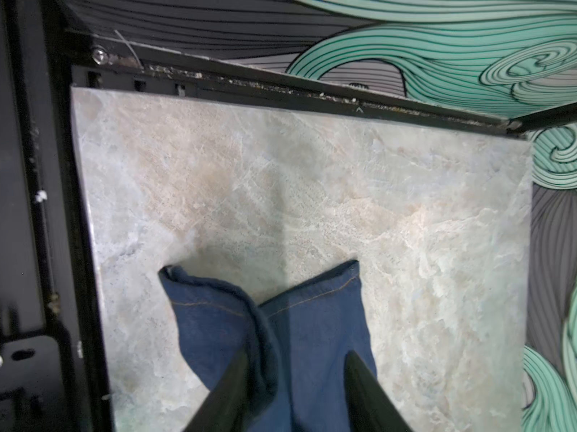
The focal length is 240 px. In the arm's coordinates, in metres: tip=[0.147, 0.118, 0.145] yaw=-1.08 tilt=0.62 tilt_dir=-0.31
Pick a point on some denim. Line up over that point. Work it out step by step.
Denim: at (297, 333)
Where the gripper would land: (227, 272)
Offset right in the image ≈ 0.068 m
Offset up in the image ≈ -0.066 m
Image right, in the arm's axes = (cos(yaw), sin(yaw)) = (cos(-1.08), sin(-1.08)) = (0.471, -0.882)
Image up, in the arm's axes = (-sin(yaw), cos(yaw)) = (0.882, 0.471)
Move = offset right × image right + offset up × image up = 0.068 × (0.471, -0.882) + (-0.066) × (0.882, 0.471) = (-0.026, -0.091) m
New position = tip + move = (0.147, 0.118) + (-0.026, -0.091) = (0.121, 0.027) m
Distance to move = √((-0.026)² + (-0.091)²) = 0.095 m
Already lined up (within 0.02 m)? 0.095 ≥ 0.02, so no
